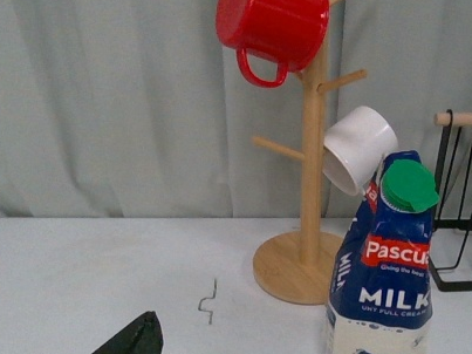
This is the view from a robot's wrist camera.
1. how much to nudge the hand left or right for the milk near (381, 293)
(Unit: centimeters) No need to be exact.
4 cm right
2. would 20 cm of forward travel leave the gripper short of the milk near (381, 293)
no
